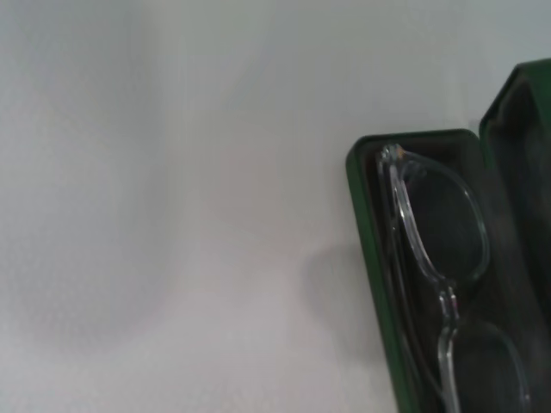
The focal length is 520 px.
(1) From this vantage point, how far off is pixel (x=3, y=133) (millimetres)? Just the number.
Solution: 225
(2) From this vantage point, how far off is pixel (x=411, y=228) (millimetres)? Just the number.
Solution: 231
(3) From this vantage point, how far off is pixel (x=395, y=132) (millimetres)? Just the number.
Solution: 266
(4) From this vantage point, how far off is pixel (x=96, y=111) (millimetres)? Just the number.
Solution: 237
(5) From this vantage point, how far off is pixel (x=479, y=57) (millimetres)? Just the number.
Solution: 297
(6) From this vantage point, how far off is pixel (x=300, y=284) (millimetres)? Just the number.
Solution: 229
